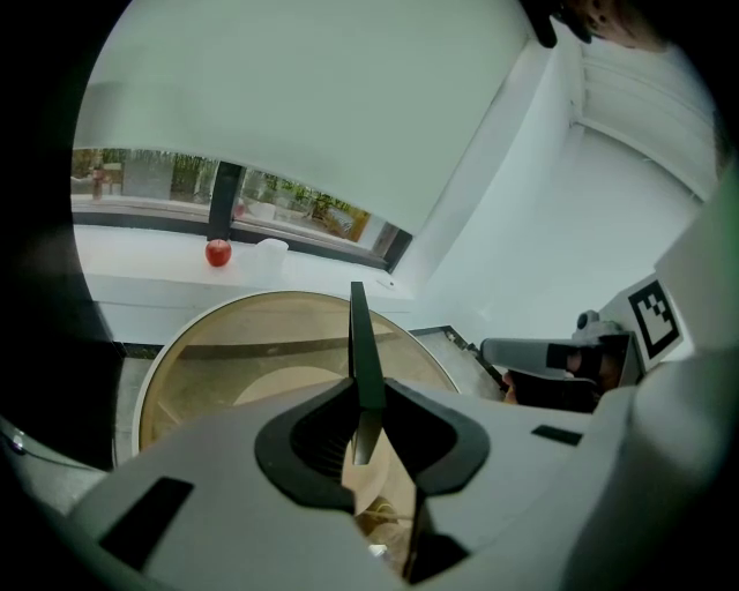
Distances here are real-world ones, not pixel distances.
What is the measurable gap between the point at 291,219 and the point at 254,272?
0.534m

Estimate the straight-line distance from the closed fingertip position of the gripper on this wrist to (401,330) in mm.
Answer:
404

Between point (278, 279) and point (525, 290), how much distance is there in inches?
73.12

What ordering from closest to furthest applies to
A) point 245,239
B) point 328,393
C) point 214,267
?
point 328,393
point 214,267
point 245,239

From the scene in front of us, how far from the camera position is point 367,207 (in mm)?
668

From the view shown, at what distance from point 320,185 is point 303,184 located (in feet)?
0.196

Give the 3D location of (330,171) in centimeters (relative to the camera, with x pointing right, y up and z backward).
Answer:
(-13.2, 42.4, -51.0)

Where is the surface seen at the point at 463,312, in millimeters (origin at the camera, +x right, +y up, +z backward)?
(960, -163, -1661)

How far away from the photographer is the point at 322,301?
458 millimetres

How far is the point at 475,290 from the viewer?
142.8 centimetres

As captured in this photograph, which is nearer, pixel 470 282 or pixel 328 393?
pixel 328 393

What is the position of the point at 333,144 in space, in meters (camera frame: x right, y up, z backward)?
(-0.118, 0.491, -0.454)

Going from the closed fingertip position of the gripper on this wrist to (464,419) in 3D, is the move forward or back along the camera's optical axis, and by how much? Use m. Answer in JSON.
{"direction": "back", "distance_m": 0.050}

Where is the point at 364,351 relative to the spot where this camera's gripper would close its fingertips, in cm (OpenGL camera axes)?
(-1.2, 1.6, -0.6)

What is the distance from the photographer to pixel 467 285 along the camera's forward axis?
1247 mm

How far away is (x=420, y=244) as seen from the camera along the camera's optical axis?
0.931 meters

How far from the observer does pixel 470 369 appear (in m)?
1.382

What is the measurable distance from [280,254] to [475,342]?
183.6cm

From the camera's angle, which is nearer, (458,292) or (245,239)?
(245,239)

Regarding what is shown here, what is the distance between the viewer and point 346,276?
78.4 centimetres

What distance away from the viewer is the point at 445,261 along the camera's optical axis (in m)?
0.862

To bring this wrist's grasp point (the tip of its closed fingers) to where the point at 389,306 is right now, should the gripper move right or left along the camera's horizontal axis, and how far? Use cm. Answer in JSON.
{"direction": "right", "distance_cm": 9.2}

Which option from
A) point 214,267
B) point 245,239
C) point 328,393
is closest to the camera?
point 328,393

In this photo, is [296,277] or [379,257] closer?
[296,277]

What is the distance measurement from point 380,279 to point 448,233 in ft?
1.409

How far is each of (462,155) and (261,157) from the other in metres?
0.920

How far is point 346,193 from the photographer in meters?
0.589
